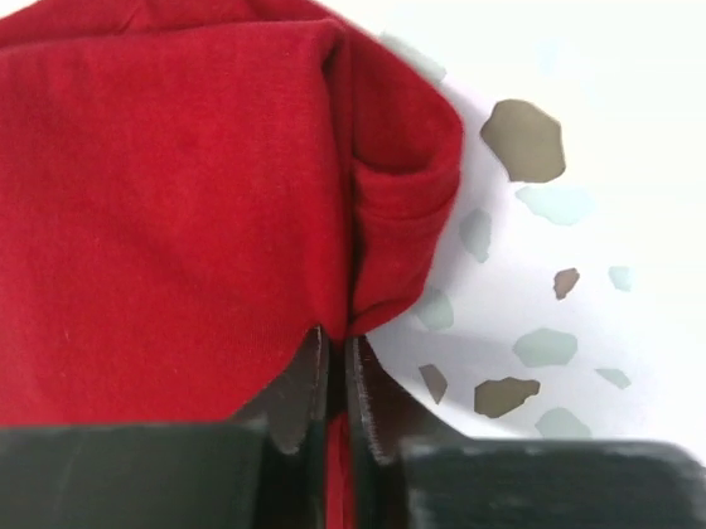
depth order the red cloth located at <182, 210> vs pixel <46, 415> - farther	Pixel <46, 415>.
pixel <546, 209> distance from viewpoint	118 mm.
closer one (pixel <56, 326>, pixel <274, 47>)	Pixel <274, 47>.
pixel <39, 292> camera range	167 mm.
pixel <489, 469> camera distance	32 mm.
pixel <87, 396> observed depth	177 mm.
